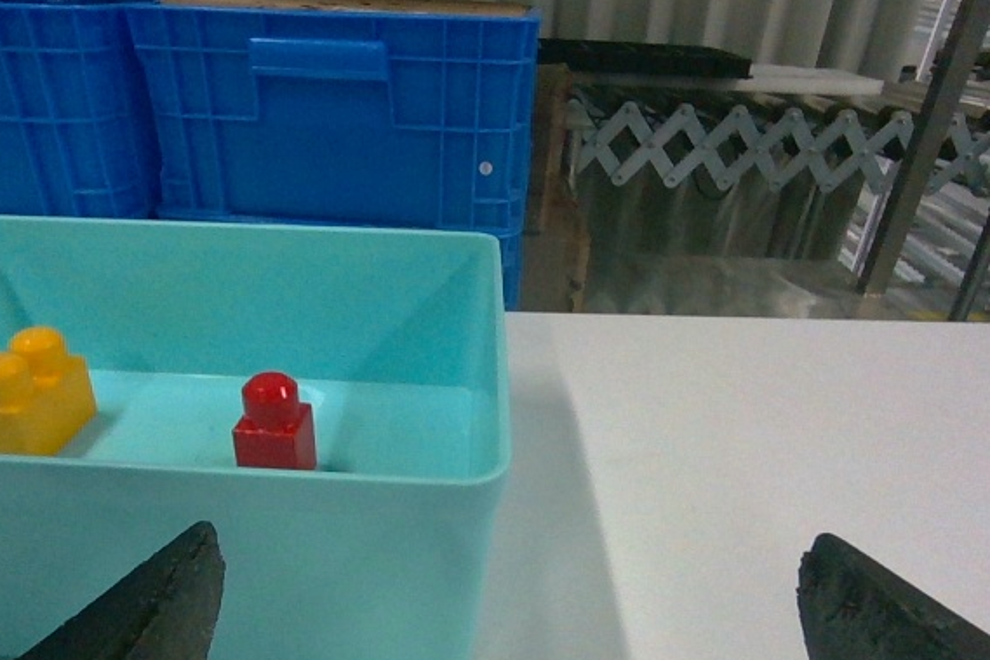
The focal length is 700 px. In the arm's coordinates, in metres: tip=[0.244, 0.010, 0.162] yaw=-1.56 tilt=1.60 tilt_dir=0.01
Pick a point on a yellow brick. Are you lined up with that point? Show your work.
Yellow brick: pixel (30, 392)
Spot straight below the gripper: below the picture
Offset right in the picture ~ -0.213 m
Offset up in the picture ~ 0.221 m
Picture right, in the arm's axes = (cos(yaw), sin(yaw)) = (cos(-1.56), sin(-1.56)) = (0.011, -1.000)
Picture up, in the arm's axes = (-sin(yaw), cos(yaw)) = (1.000, 0.011)
Move = offset right * picture right + offset up * picture up = -0.213 * (0.011, -1.000) + 0.221 * (1.000, 0.011) = (0.219, 0.215) m
Target = tip + move = (0.244, 0.010) + (0.219, 0.215) = (0.463, 0.225) m
Length of the move = sqrt(0.219**2 + 0.215**2) = 0.307 m
Lined up (within 0.02 m)? 0.307 >= 0.02, so no
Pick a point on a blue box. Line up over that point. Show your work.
Blue box: pixel (401, 563)
Spot straight below the gripper: below the picture
Offset right in the picture ~ -0.021 m
Offset up in the picture ~ 0.086 m
Picture right, in the arm's axes = (cos(yaw), sin(yaw)) = (cos(-1.56), sin(-1.56)) = (0.011, -1.000)
Picture up, in the arm's axes = (-sin(yaw), cos(yaw)) = (1.000, 0.011)
Move = offset right * picture right + offset up * picture up = -0.021 * (0.011, -1.000) + 0.086 * (1.000, 0.011) = (0.086, 0.022) m
Target = tip + move = (0.244, 0.010) + (0.086, 0.022) = (0.330, 0.032) m
Length of the move = sqrt(0.086**2 + 0.022**2) = 0.089 m
Already lined up (within 0.02 m)? 0.089 >= 0.02, so no
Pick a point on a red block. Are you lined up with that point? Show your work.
Red block: pixel (274, 422)
Spot straight below the gripper: below the picture
Offset right in the picture ~ -0.088 m
Offset up in the picture ~ 0.199 m
Picture right, in the arm's axes = (cos(yaw), sin(yaw)) = (cos(-1.56), sin(-1.56)) = (0.011, -1.000)
Picture up, in the arm's axes = (-sin(yaw), cos(yaw)) = (1.000, 0.011)
Move = offset right * picture right + offset up * picture up = -0.088 * (0.011, -1.000) + 0.199 * (1.000, 0.011) = (0.198, 0.090) m
Target = tip + move = (0.244, 0.010) + (0.198, 0.090) = (0.442, 0.100) m
Length of the move = sqrt(0.198**2 + 0.090**2) = 0.217 m
Lined up (within 0.02 m)? 0.217 >= 0.02, so no
